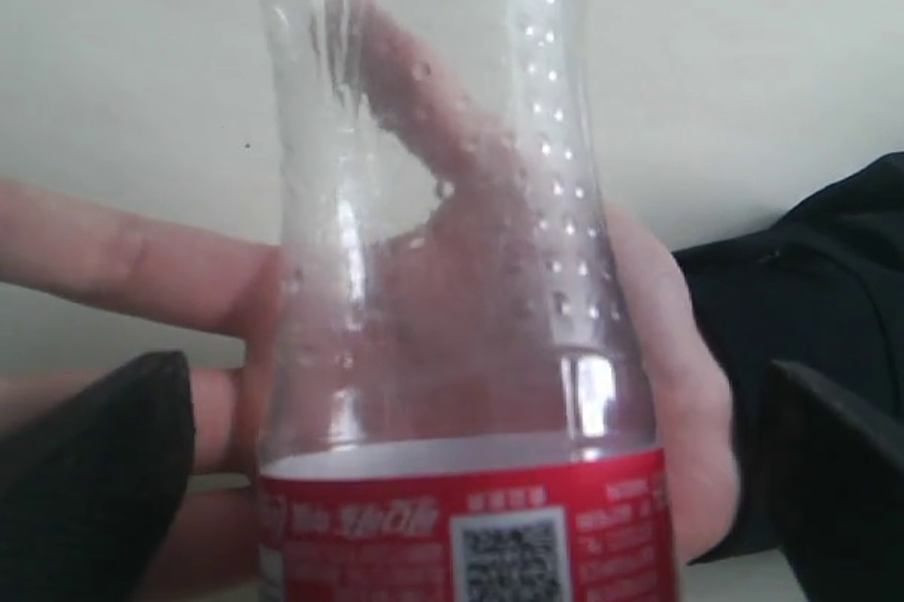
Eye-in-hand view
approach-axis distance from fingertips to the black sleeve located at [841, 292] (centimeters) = 7.1
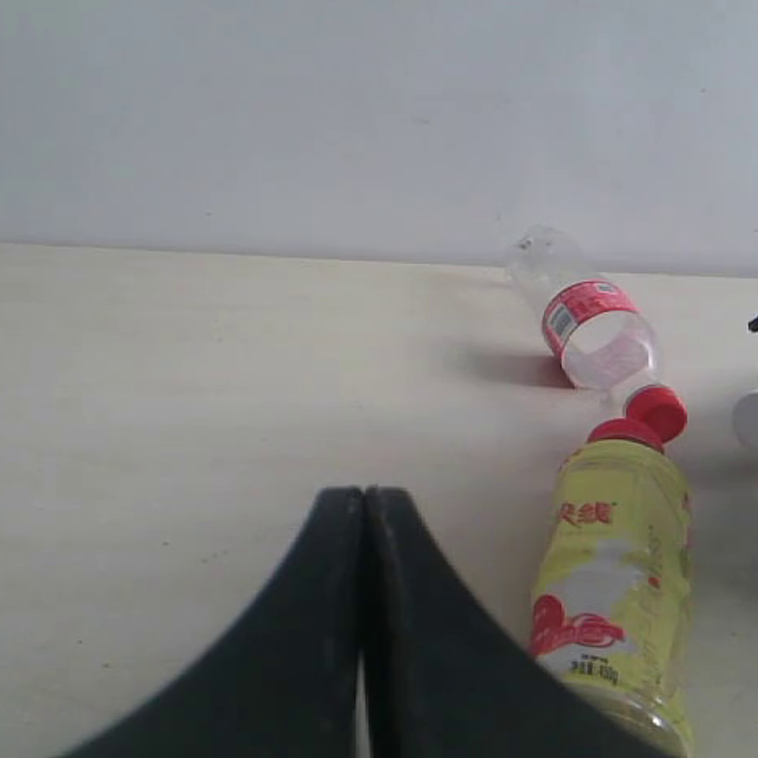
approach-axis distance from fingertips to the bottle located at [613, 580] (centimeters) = 15.6
